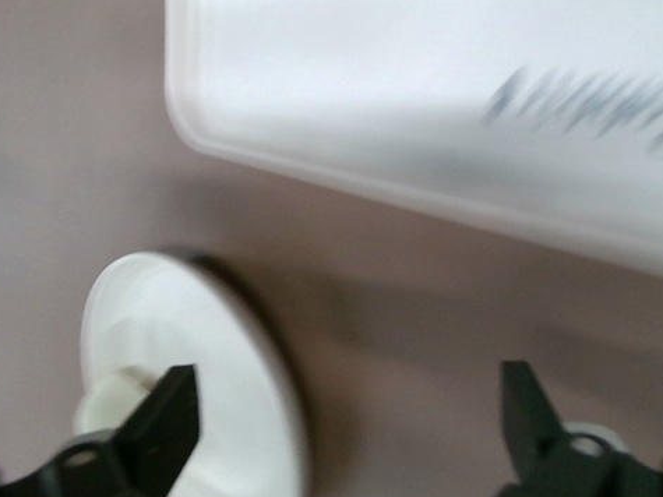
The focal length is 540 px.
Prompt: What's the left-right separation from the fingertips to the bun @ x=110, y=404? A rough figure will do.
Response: Looks like 16 cm left.

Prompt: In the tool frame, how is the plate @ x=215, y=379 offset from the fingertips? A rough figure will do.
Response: Move the gripper 8 cm left, 7 cm down and 13 cm forward.

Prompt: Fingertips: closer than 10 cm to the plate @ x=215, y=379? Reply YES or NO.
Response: NO

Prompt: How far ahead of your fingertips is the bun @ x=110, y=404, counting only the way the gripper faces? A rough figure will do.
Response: Around 17 cm forward.

